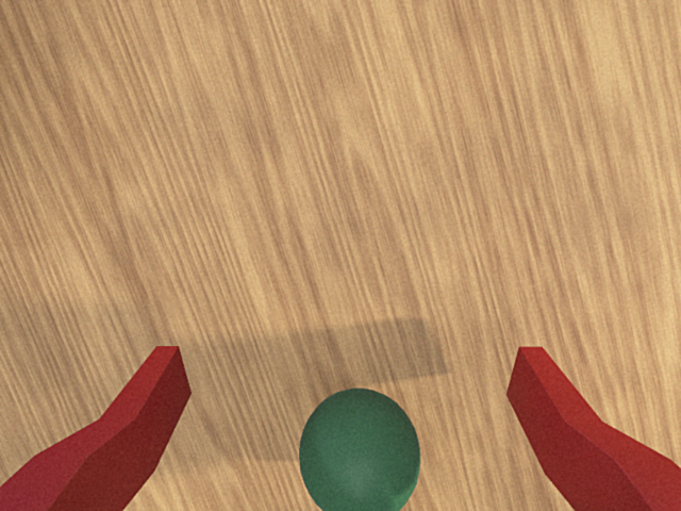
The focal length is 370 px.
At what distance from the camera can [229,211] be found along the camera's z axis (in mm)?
134

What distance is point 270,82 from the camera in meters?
0.126

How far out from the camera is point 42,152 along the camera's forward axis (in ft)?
0.447

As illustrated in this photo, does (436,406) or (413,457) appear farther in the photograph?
(436,406)

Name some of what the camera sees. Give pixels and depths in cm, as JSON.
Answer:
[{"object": "ball", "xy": [360, 452], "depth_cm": 10.5}]

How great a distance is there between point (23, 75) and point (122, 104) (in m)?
0.038

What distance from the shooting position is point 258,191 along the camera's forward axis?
0.434ft

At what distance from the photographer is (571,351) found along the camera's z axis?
0.132 m

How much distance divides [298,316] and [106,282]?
7.5 cm

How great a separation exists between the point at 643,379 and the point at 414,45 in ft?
0.461

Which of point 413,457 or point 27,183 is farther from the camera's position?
point 27,183

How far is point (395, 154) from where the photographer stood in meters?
0.127

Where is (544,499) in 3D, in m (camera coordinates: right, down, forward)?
(0.078, 0.093, 0.141)

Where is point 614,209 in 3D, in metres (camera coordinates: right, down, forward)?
(0.092, -0.015, 0.124)

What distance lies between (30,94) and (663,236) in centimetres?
22.6

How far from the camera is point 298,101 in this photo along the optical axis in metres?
0.126

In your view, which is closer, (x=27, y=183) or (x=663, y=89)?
(x=663, y=89)

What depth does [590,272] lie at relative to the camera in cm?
12.7
